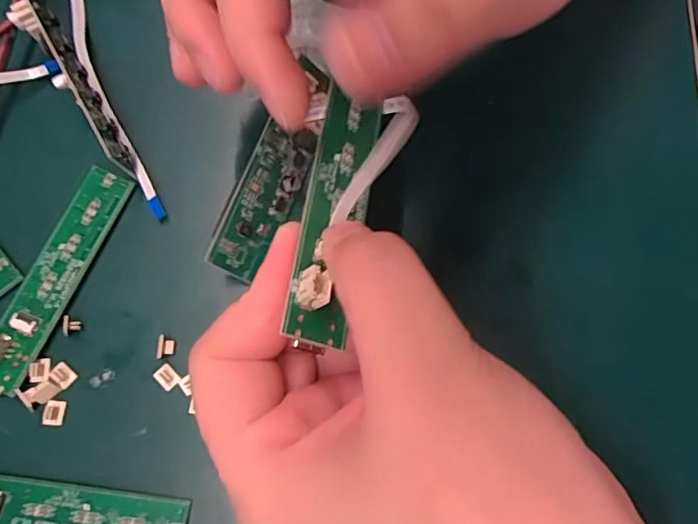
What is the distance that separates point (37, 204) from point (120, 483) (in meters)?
0.104

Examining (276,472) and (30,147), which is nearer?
(276,472)

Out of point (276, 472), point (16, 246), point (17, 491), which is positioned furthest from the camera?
point (16, 246)

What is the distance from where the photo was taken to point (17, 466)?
0.178 m

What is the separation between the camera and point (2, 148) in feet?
0.685

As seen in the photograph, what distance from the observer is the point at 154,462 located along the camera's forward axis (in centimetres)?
17.9

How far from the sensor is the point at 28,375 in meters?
0.186

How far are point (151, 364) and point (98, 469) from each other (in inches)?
1.46

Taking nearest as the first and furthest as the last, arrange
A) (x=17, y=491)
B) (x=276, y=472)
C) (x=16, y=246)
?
(x=276, y=472) < (x=17, y=491) < (x=16, y=246)

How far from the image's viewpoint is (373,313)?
111mm

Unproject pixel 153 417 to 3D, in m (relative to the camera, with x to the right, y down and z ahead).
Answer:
(-0.066, 0.053, 0.183)

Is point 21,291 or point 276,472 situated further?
point 21,291

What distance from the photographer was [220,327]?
13.0 centimetres

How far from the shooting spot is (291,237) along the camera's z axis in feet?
0.443

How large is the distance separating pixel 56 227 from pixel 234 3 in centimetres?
11.9

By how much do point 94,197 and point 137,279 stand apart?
0.035 m

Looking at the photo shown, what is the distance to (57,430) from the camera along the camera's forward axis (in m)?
0.182

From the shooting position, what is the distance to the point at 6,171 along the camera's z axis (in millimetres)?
207

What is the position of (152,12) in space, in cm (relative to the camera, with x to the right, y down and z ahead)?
(-7.8, -10.0, 22.6)

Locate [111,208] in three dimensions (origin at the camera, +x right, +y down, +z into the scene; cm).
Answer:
(-8.6, -1.9, 20.1)

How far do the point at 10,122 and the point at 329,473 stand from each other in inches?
7.30

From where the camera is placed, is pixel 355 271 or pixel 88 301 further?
pixel 88 301

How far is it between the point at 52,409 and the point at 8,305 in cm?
4.0
